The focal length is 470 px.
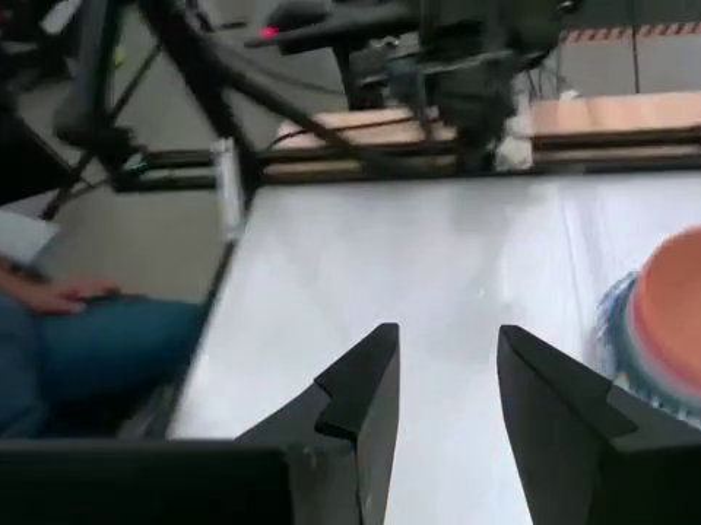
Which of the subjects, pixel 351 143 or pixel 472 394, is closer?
pixel 472 394

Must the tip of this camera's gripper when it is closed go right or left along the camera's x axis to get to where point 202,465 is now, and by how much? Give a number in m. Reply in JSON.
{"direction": "left", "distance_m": 0.033}

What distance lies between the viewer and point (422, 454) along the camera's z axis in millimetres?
498

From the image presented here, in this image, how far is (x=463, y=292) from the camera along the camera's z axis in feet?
1.955

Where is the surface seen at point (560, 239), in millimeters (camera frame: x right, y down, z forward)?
(279, -30, 601)

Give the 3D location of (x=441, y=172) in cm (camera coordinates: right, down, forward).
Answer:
(14.0, -13.6, 70.5)

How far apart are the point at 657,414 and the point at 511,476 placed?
465mm

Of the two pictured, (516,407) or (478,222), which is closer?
(516,407)

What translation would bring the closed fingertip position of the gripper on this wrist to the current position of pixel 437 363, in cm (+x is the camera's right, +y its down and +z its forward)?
(8.1, 10.1, 44.4)

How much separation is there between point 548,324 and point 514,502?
0.203 m

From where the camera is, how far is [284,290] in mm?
672

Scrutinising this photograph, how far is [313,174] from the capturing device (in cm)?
77.0

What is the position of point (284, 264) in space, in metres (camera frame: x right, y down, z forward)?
(-0.093, 0.003, 0.698)

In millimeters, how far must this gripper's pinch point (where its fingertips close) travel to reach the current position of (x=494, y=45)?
372

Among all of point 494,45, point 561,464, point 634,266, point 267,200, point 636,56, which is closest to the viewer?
point 561,464

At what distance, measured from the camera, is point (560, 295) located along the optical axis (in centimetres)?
55.9

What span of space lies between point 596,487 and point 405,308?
0.544 metres

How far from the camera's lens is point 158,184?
86.2cm

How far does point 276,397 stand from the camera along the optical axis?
58.3 centimetres

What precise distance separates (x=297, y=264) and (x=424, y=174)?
0.235m

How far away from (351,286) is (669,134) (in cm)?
50.7

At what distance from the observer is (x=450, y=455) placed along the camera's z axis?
0.490 metres

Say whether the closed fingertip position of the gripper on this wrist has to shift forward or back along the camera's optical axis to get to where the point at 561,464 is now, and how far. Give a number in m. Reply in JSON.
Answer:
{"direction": "back", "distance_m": 0.034}

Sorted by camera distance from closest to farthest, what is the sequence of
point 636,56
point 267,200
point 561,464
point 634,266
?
point 561,464 → point 634,266 → point 267,200 → point 636,56

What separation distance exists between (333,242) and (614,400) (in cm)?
63.7

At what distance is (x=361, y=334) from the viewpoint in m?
0.602

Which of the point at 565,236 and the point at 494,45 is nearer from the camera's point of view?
the point at 494,45
